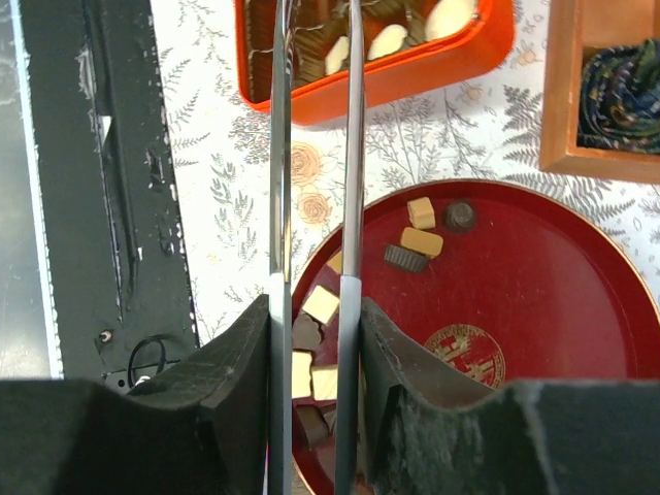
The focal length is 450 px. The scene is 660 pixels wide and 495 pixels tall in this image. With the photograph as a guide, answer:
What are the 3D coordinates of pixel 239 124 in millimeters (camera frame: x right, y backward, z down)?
(-80, -392, -109)

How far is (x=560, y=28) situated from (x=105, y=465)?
0.439 meters

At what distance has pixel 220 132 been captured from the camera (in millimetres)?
391

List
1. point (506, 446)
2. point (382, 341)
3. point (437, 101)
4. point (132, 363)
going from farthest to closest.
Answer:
point (437, 101) → point (132, 363) → point (382, 341) → point (506, 446)

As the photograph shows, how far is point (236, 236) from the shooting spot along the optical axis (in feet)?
1.251

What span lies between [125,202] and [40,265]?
91mm

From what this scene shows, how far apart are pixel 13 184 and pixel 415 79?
0.353 meters

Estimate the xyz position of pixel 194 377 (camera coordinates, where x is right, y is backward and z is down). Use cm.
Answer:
(-2.5, -8.0, 2.4)

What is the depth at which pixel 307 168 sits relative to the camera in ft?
1.269

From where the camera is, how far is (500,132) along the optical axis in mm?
387

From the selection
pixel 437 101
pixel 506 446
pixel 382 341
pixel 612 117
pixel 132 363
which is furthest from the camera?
pixel 437 101

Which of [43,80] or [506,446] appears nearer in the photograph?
[506,446]

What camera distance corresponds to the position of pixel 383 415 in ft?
0.292

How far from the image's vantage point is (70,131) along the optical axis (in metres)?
0.390

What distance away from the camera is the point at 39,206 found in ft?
1.258

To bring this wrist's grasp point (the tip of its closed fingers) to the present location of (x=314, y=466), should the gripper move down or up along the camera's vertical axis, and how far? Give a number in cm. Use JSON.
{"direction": "down", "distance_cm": 14.7}

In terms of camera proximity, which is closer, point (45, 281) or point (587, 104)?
point (587, 104)

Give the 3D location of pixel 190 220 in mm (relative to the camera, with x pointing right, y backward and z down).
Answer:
(-121, -383, -24)

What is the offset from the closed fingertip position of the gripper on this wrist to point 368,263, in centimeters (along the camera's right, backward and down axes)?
(3.7, -22.3, -0.7)

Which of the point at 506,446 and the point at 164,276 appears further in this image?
the point at 164,276

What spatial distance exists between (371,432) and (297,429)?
25.8 cm

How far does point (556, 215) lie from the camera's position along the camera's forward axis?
0.362 m

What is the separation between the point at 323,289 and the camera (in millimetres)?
357

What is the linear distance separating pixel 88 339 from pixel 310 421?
20.0 centimetres

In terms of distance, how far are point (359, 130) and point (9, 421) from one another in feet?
0.372

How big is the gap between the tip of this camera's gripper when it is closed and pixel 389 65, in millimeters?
184

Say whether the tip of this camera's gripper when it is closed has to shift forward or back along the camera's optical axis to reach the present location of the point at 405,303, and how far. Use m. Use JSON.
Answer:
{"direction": "forward", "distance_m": 0.220}
